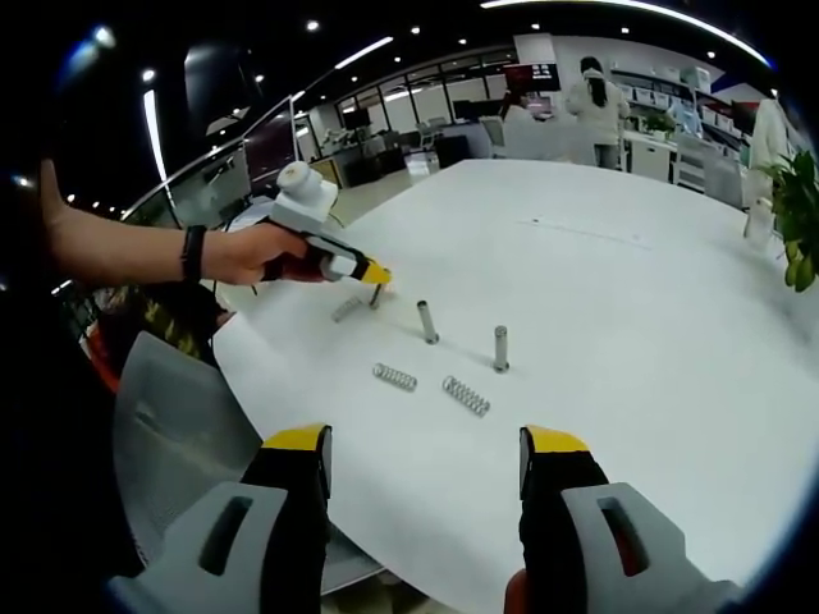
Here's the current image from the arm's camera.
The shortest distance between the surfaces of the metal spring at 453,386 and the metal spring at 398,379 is 1.2 in.
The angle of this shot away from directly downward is 52°.
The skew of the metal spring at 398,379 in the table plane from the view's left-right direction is 35°.
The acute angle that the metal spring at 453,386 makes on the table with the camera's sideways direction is 51°.
